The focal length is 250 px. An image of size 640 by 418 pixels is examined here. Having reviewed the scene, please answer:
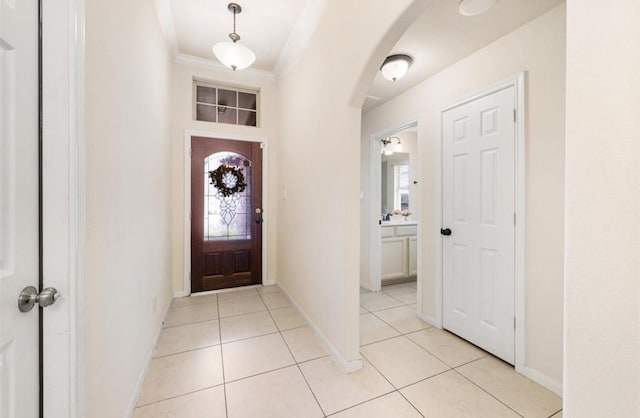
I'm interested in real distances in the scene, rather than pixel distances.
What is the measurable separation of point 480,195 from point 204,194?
310 cm

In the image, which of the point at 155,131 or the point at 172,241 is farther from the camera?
the point at 172,241

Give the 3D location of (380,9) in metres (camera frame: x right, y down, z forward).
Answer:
(0.35, -1.16, 1.44)

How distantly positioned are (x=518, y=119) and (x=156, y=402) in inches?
121

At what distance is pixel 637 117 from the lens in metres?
0.58

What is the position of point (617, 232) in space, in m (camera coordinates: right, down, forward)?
(0.73, 0.06, 0.60)

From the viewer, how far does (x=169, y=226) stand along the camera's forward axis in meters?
2.88

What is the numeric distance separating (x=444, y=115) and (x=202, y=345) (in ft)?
9.91

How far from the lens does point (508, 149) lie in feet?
6.22

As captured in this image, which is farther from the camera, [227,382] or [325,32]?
[325,32]

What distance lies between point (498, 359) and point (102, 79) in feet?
10.1

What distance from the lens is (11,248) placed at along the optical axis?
2.44 feet

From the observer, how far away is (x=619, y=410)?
0.60 metres

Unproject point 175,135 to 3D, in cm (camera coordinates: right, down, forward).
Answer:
(-181, -92, 310)

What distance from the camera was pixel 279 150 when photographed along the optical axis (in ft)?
11.4

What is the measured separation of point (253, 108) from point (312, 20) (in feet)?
5.18

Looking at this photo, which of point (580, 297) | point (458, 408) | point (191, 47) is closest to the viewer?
point (580, 297)

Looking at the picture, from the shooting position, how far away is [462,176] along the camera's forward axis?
7.34 ft

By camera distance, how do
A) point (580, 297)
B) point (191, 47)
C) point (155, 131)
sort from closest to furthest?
1. point (580, 297)
2. point (155, 131)
3. point (191, 47)

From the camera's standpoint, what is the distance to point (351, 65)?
1.73 metres

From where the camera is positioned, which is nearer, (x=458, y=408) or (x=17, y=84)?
(x=17, y=84)

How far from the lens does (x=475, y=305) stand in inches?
84.1

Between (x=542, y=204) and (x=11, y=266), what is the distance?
266cm
